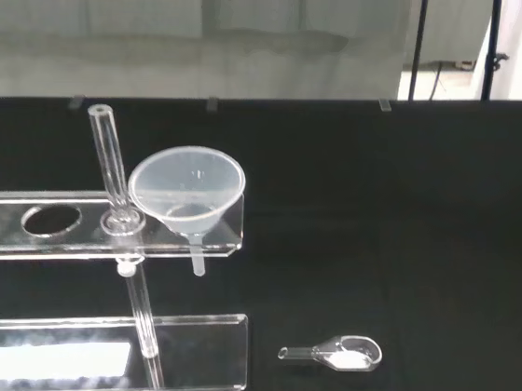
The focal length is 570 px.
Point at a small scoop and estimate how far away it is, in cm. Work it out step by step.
Pixel: (339, 355)
Edges: (278, 353), (381, 353)
Apparent size = 381 - 278 = 103 px
Real size ~ 10.7 cm
Distance from the camera = focal length * real size / apparent size = 570 * 10.7 / 103 = 59.2 cm
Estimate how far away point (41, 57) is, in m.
1.40
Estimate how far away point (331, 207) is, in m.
0.80
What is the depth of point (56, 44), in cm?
138.4
